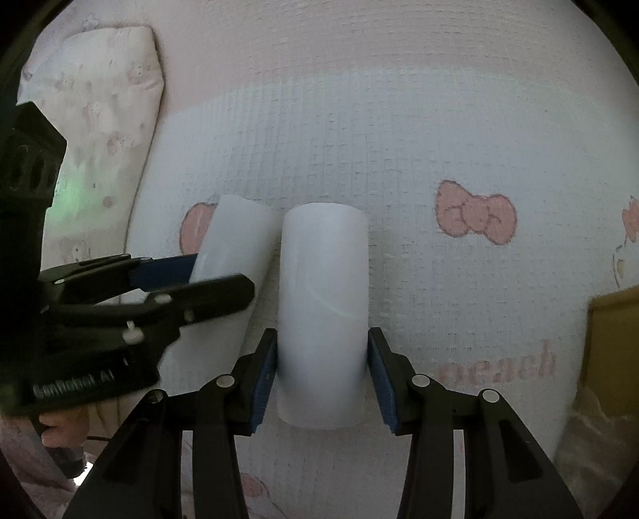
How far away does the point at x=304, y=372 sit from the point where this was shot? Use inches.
The depth is 3.8 inches.

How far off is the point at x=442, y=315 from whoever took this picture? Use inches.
Around 4.4 inches.

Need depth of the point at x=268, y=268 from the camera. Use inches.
Somewhere near 5.3 inches.

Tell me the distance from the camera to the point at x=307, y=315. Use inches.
Depth: 3.9 inches.

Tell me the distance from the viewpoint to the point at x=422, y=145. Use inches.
Its depth is about 4.6 inches.

